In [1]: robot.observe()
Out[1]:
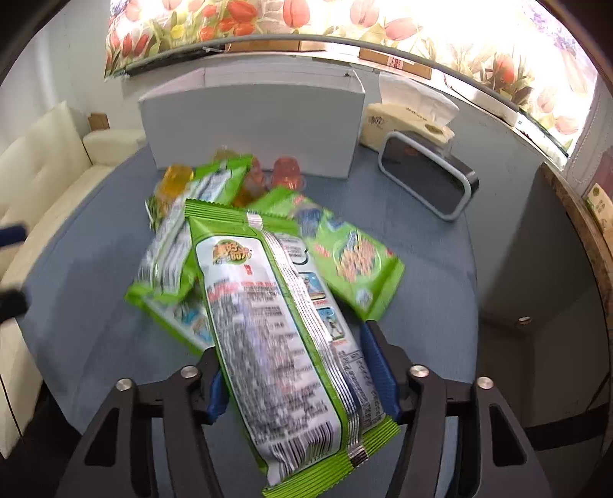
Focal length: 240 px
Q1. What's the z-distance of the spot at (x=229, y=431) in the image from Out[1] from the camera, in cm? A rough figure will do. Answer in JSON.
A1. {"answer_cm": 12}

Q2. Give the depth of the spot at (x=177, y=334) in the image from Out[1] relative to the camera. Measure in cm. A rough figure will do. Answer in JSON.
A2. {"answer_cm": 15}

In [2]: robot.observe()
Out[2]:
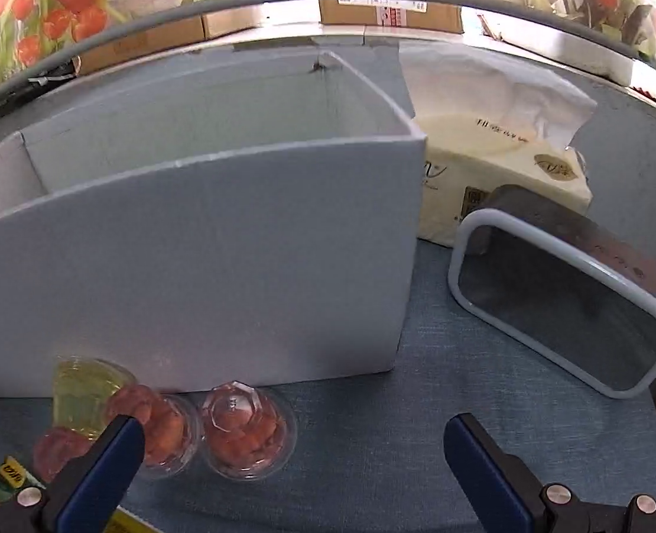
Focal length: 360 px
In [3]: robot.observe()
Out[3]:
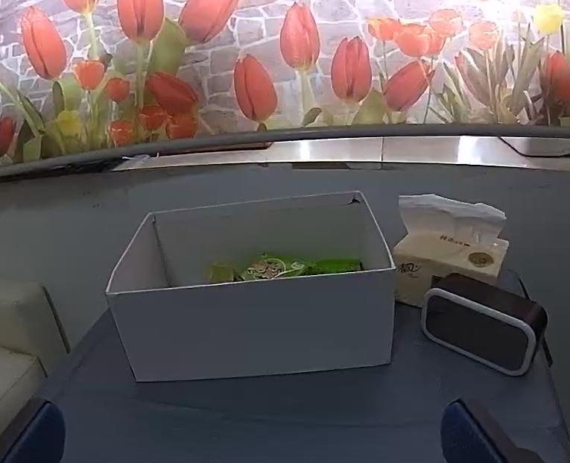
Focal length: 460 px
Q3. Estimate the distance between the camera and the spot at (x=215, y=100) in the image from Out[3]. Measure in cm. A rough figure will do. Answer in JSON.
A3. {"answer_cm": 67}

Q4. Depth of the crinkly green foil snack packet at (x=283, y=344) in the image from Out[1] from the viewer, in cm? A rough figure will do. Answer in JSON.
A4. {"answer_cm": 8}

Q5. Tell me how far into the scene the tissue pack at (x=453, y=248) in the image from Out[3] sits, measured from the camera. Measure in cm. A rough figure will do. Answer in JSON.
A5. {"answer_cm": 52}

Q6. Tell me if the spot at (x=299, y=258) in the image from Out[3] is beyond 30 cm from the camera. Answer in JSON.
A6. {"answer": true}

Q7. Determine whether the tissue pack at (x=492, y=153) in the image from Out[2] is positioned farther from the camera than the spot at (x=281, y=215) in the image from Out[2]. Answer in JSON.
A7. {"answer": true}

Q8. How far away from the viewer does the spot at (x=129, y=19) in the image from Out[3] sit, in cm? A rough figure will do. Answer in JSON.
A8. {"answer_cm": 63}

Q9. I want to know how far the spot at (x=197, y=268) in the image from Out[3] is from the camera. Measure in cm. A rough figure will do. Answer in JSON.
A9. {"answer_cm": 63}

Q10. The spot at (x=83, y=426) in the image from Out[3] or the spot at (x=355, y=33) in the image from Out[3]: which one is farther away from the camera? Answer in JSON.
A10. {"answer": "spot at (x=355, y=33) in the image from Out[3]"}

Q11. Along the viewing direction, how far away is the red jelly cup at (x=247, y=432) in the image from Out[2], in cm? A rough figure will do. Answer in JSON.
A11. {"answer_cm": 13}

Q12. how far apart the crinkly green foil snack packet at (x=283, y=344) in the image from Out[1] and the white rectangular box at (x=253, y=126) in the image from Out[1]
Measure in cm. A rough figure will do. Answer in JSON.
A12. {"answer_cm": 25}

